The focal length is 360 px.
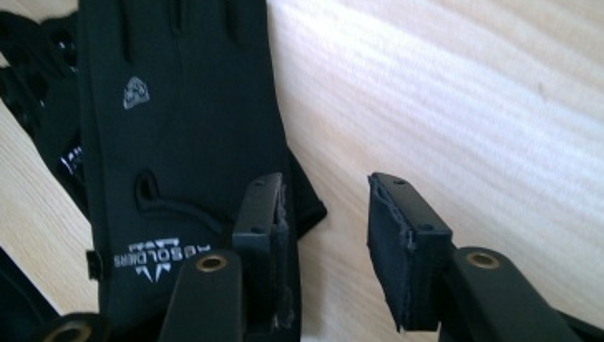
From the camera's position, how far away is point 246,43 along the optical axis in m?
0.172

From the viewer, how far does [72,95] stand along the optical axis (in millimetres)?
183

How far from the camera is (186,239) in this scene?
0.446ft

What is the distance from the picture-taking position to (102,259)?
0.150 meters

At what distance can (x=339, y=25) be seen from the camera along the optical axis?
18.0 centimetres

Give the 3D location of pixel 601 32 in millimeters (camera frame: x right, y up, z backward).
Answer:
(128, 59, -157)

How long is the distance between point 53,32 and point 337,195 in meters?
0.180

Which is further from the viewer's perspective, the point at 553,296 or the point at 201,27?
the point at 201,27

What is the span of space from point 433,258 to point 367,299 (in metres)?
0.087

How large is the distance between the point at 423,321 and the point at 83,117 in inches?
6.71

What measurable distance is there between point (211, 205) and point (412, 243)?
0.090 meters

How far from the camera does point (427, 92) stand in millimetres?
165

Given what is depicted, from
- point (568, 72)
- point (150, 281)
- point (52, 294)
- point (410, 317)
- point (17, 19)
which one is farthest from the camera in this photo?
point (17, 19)

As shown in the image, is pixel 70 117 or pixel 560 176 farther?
pixel 70 117

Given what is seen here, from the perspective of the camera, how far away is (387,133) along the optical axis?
16.5 cm

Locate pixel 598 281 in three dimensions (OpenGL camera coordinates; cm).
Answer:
(11.3, -4.2, -13.8)

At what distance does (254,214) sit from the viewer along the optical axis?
0.270 ft

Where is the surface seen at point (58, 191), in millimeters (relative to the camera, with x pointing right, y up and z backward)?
(-131, -11, -191)

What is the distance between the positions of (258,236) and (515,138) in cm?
13.1

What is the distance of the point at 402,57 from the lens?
0.171 meters

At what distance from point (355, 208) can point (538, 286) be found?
3.04 inches

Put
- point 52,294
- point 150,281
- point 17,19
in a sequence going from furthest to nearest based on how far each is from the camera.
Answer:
point 17,19 > point 52,294 > point 150,281
